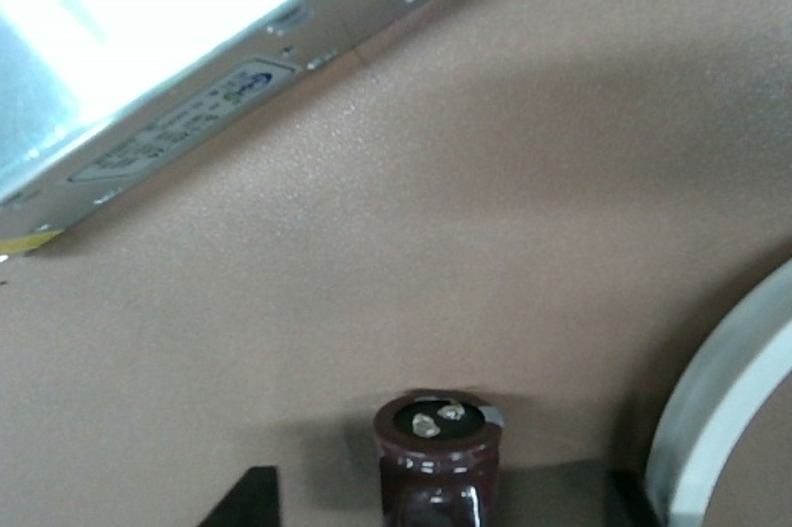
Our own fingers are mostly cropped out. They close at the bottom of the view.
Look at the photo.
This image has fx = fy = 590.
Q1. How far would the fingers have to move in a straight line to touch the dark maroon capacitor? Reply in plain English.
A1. Distance from the fingertips to the dark maroon capacitor: 3.7 centimetres.

